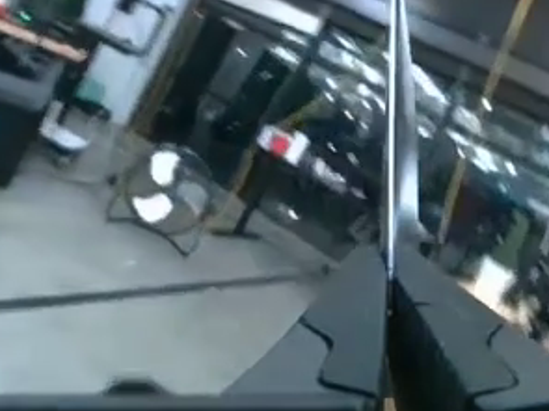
As far as I can tell, the point at column 75, row 170 is 16 feet from the camera.
The 3D distance between the point at column 75, row 170 and the point at column 313, row 79 comes to 7 feet.
The estimated depth of the point at column 263, row 170 from the camera is 16 feet.
The distance from the camera to the point at column 313, row 79 is 15 feet.
For the point at column 155, row 131 versus the point at column 77, row 257, closer to the camera is the point at column 77, row 257.
Measured from the camera, the farther of the point at column 445, row 21 and the point at column 294, row 216 is the point at column 294, row 216.
